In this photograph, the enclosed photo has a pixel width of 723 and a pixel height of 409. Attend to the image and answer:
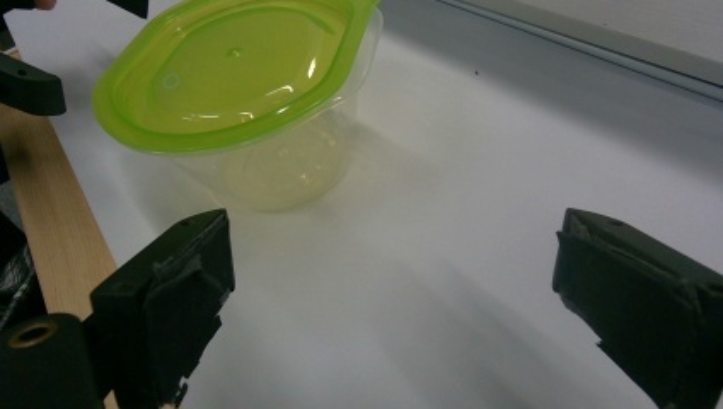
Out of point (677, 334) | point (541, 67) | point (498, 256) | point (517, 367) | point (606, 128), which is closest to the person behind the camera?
point (677, 334)

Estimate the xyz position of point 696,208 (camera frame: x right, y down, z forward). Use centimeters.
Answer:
(12.6, 0.2, 13.8)

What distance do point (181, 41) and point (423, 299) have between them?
14.2cm

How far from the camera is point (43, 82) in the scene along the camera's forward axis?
152mm

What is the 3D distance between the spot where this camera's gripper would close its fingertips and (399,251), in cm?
4.1

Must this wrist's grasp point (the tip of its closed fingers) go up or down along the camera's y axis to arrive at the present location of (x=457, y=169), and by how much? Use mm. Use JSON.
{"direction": "up", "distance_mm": 22}

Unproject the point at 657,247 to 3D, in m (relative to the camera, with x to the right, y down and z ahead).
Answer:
(0.057, 0.009, 0.071)

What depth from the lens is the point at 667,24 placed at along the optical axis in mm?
171

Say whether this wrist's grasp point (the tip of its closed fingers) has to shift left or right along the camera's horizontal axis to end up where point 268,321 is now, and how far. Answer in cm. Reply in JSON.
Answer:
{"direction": "left", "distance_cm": 4.5}

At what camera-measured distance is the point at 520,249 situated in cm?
14.2

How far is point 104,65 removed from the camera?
27.6 cm

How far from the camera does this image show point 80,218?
215mm

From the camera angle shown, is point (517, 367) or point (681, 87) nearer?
point (517, 367)

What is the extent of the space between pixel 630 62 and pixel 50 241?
32.4cm

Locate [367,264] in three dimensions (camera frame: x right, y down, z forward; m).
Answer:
(0.003, 0.025, 0.151)

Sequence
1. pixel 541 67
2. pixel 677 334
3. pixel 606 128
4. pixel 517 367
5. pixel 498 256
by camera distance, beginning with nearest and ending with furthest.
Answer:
pixel 677 334
pixel 517 367
pixel 498 256
pixel 606 128
pixel 541 67

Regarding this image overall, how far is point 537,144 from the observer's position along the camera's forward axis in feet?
0.55

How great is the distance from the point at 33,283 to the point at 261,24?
0.805 ft

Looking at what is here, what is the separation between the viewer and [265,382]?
13.3cm

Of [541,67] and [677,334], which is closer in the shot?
[677,334]

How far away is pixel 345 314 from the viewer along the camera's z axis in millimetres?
141

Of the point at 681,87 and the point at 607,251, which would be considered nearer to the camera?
the point at 607,251

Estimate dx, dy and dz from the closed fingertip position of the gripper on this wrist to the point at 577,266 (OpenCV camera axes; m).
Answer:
(0.041, 0.008, -0.028)

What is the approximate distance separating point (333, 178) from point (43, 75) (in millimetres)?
128

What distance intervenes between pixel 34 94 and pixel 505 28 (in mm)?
236

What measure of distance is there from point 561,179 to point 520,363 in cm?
7.8

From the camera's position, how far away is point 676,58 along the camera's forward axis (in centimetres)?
16.3
